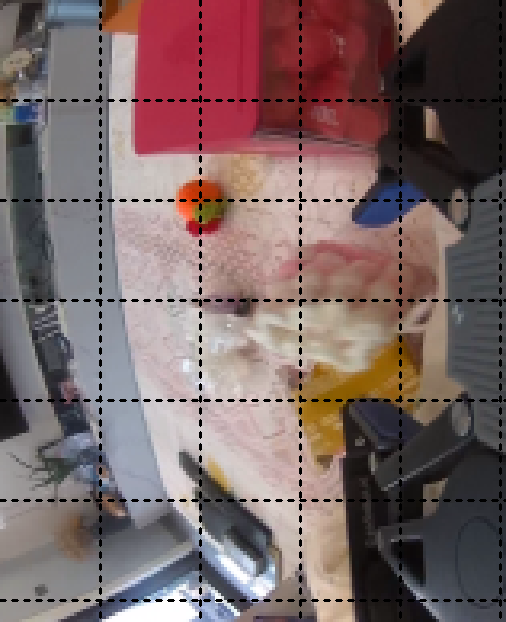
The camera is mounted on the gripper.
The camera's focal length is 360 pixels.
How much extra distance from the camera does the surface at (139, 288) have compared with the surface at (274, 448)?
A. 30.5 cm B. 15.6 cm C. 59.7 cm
B. 15.6 cm
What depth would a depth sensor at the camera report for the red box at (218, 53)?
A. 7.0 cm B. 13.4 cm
B. 13.4 cm
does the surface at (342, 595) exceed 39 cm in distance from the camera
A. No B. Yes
A. No
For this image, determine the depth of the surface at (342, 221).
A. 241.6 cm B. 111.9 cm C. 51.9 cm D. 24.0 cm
D. 24.0 cm
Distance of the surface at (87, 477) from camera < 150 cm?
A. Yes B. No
B. No
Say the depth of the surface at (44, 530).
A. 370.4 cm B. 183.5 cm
B. 183.5 cm
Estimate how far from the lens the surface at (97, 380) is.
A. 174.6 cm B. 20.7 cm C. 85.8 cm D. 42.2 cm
A. 174.6 cm
